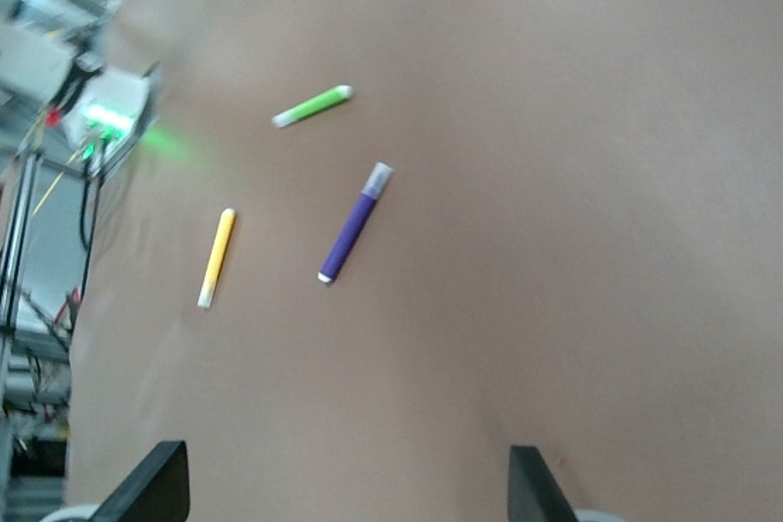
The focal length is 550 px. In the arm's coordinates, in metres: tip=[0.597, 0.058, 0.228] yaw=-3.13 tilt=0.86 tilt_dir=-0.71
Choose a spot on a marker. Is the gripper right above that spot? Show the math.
Marker: pixel (381, 172)
Going straight down, the gripper lands at: (623, 470)
Error right in the picture ≈ -0.186 m
Error up in the picture ≈ 0.282 m
Picture right, in the arm's axes = (cos(yaw), sin(yaw)) = (cos(-3.13), sin(-3.13)) = (-1.000, -0.012)
Picture up, in the arm's axes = (-sin(yaw), cos(yaw)) = (0.012, -1.000)
Move = error right × picture right + error up × picture up = -0.186 × (-1.000, -0.012) + 0.282 × (0.012, -1.000) = (0.189, -0.280) m
Target = tip + move = (0.597, 0.058) + (0.189, -0.280) = (0.786, -0.222) m
Distance to move = √(0.189² + (-0.280)²) = 0.338 m
Lined up (within 0.02 m)? 0.338 ≥ 0.02, so no
